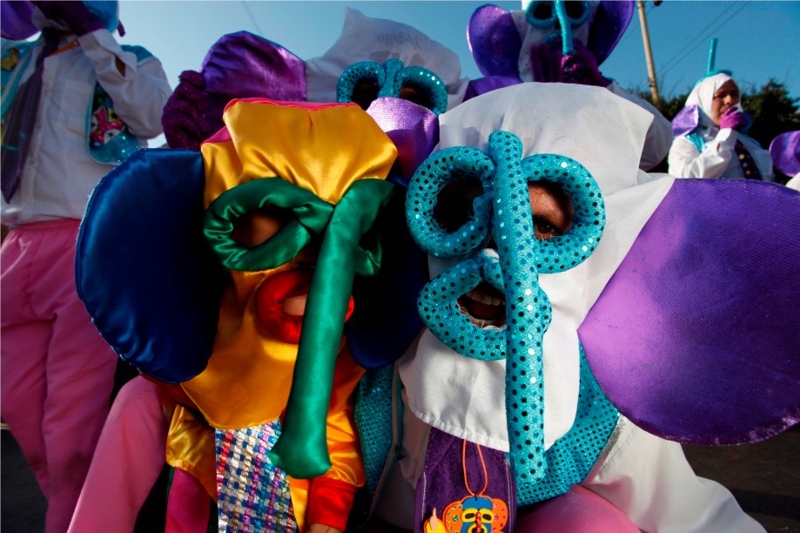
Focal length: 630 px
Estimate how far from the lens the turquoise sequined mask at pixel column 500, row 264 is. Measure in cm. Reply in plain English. The z-distance from the camera to the turquoise sequined mask at pixel column 500, row 264 is 47.3cm.
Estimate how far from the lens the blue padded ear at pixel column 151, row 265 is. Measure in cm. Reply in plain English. The z-distance from the camera to the blue padded ear at pixel column 151, row 265 is 54.1cm.
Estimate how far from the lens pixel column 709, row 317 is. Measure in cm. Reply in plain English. The z-distance from the camera to pixel column 709, row 317 is 53.3cm.
